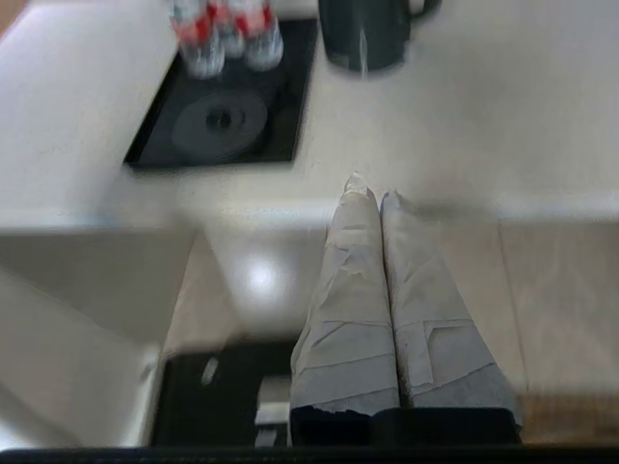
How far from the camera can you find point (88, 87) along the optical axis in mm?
739

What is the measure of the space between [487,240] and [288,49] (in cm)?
89.1

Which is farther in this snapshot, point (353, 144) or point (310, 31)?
point (310, 31)

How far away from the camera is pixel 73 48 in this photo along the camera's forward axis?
823mm

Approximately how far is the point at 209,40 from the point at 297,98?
17.7 centimetres

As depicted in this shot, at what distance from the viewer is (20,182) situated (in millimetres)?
628

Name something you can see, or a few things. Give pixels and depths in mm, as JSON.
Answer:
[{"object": "kettle", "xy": [367, 32], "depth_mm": 570}]

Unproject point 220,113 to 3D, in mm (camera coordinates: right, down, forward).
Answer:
(-124, -167, 595)

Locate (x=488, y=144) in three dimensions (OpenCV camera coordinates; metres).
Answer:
(0.228, -0.111, 0.508)

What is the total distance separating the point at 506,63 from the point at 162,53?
22.94 inches

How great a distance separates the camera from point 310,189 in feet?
1.714

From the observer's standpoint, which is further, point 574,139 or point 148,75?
point 148,75

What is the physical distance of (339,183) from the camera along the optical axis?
51.6cm

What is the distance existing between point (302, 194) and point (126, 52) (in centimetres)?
50.2

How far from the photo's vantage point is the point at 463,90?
1.873ft

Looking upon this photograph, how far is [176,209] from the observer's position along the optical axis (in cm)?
55.0

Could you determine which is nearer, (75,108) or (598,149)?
(598,149)

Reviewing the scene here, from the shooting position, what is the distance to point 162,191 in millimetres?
571
